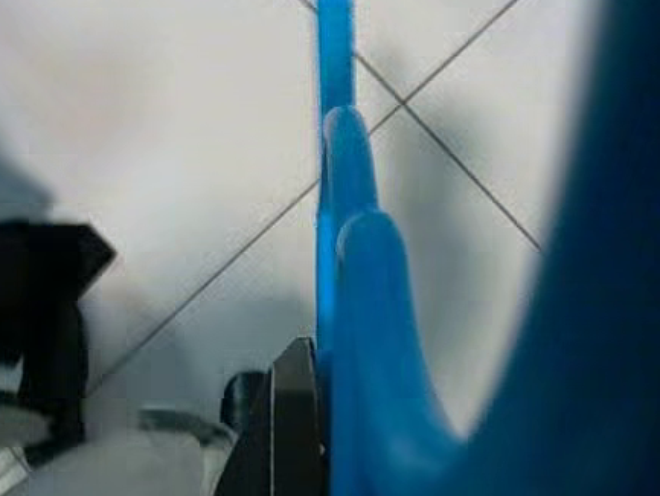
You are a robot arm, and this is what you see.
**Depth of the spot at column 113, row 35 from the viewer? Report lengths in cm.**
~63.2cm

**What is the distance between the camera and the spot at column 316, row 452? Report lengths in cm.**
~7.2cm

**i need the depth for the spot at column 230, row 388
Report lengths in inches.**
~25.1in

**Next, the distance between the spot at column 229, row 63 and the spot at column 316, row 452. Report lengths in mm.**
~602mm

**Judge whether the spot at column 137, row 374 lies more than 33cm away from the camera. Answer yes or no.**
Yes

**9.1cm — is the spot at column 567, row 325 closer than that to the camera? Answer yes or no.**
Yes

